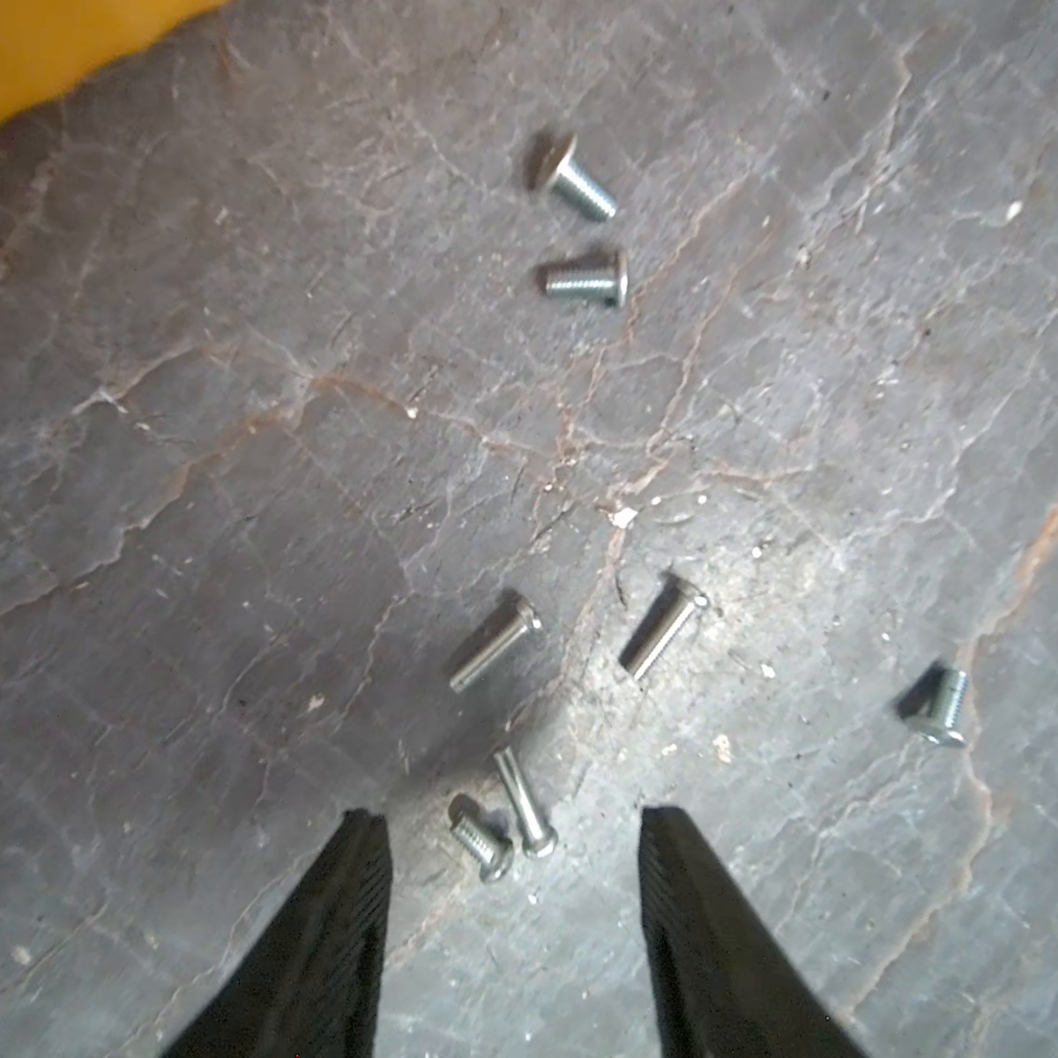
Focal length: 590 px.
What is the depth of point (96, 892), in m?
0.11
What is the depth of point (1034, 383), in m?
0.14
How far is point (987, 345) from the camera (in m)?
0.13
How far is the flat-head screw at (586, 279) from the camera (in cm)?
11.4
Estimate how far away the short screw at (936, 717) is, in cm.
13.2
